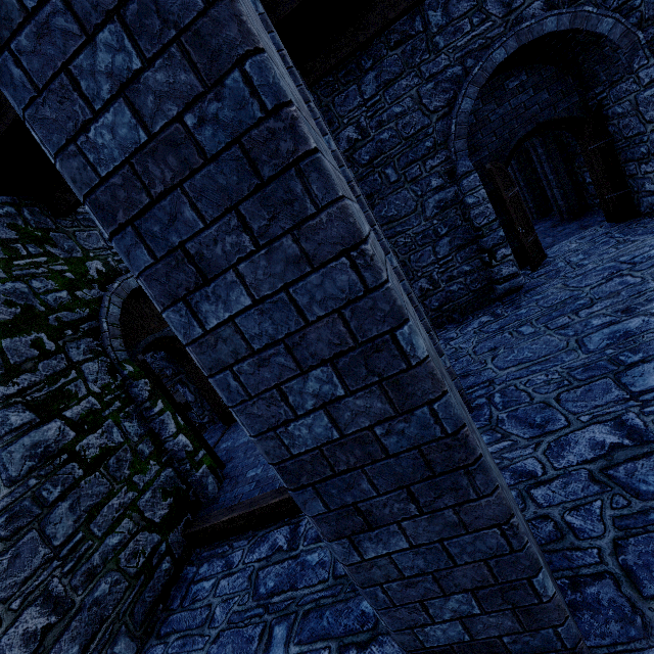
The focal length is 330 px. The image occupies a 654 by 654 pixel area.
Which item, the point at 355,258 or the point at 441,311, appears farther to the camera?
the point at 441,311

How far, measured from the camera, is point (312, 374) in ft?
4.88

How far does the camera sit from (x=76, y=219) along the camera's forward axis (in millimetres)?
5891

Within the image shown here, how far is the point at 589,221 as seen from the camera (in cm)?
860

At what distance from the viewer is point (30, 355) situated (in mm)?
4262

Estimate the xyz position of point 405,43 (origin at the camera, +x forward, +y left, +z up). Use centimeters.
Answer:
(603, -144, 523)

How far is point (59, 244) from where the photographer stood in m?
5.37

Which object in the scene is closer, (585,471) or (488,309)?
(585,471)

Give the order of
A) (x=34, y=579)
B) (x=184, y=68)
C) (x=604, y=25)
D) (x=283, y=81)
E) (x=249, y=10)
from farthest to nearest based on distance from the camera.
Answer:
1. (x=604, y=25)
2. (x=34, y=579)
3. (x=249, y=10)
4. (x=283, y=81)
5. (x=184, y=68)

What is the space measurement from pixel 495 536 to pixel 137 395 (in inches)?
209

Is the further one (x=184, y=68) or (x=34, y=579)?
(x=34, y=579)

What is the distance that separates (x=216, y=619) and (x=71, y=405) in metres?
3.23

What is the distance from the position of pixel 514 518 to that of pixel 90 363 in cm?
558

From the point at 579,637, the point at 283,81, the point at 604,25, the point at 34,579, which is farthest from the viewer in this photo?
the point at 604,25

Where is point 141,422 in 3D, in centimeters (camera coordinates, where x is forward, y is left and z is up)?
(520, 295, -152)

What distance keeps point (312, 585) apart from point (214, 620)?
50.9 inches

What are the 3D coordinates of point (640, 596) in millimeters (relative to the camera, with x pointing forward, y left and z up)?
(2080, -1992, -1713)

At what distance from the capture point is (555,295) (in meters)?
6.05

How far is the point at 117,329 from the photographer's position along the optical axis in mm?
5531

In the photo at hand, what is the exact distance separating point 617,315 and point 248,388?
5.45 metres

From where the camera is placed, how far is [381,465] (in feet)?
5.20

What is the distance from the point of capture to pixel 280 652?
297cm

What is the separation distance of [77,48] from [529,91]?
8.78 metres
